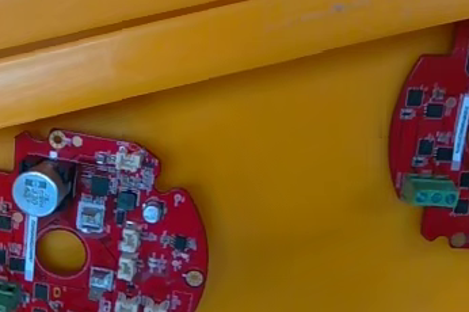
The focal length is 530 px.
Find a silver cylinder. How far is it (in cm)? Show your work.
Position in the image: (41, 190)
Edge pixels: (18, 207), (60, 175)
Size in pixels = sqrt((60 - 18)^2 + (207 - 175)^2) = 53 px
Real size: about 1.7 cm
Distance from the camera = focal length * real size / size in pixels = 530 * 1.7 / 53 = 17.0 cm
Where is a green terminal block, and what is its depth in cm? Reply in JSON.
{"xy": [416, 190], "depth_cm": 18.9}
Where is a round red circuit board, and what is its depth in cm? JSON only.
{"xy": [129, 274], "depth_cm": 19.0}
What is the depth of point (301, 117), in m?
0.194
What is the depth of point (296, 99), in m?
0.191
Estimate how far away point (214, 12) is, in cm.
11.8
